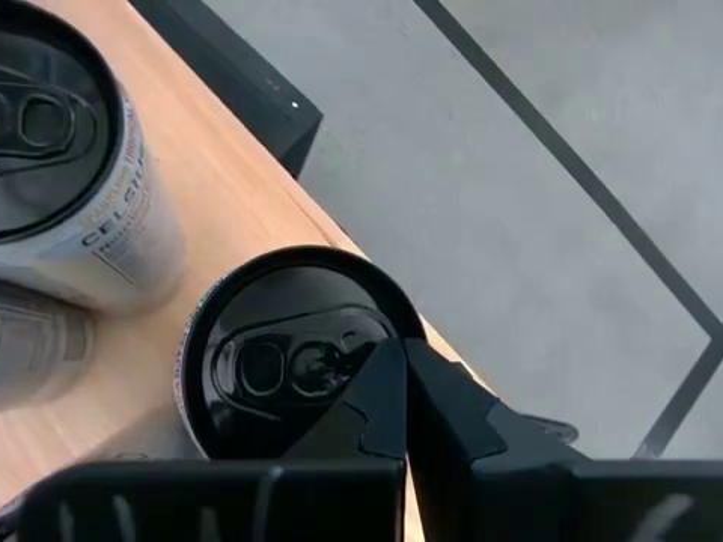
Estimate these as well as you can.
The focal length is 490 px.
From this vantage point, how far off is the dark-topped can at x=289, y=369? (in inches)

Maybe 4.3 in.

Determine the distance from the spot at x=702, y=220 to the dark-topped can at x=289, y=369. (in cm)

~194.7 cm

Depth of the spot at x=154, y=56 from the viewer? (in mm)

I'd estimate 267 mm.

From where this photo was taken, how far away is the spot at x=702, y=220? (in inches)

It's 65.1 in away.

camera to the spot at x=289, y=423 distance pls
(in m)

About 0.108 m.

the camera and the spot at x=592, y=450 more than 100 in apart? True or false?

False

